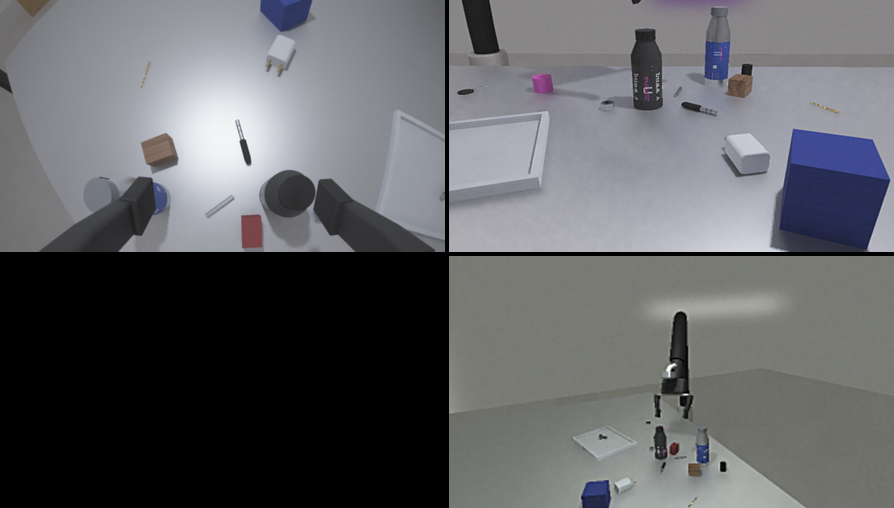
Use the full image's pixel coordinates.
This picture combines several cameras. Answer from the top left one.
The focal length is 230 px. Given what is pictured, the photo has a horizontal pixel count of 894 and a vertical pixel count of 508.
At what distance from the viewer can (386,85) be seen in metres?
0.317

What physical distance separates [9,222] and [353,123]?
7.242 feet

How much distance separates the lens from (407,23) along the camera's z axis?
35.7 centimetres

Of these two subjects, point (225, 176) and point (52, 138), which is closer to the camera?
point (225, 176)

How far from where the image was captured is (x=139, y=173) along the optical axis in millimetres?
307

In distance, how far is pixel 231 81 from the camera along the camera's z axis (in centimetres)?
33.9

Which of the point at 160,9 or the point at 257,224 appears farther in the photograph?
the point at 160,9

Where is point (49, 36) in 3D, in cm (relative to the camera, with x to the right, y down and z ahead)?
(-43.5, -22.6, 43.0)

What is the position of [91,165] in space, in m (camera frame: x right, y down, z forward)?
(-0.207, 0.063, 0.316)

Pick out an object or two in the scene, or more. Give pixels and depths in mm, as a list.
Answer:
- plug [243,144]: 298 mm
- block [251,230]: 243 mm
- bottle [288,193]: 173 mm

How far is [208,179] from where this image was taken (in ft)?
0.975

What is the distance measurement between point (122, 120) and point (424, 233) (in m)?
0.513

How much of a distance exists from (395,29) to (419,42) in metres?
0.070

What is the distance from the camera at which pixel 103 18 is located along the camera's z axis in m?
0.418

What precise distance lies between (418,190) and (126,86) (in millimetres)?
506

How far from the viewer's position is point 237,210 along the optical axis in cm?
28.1

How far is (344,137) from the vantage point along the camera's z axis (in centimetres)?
29.8

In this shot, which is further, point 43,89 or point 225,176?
point 43,89
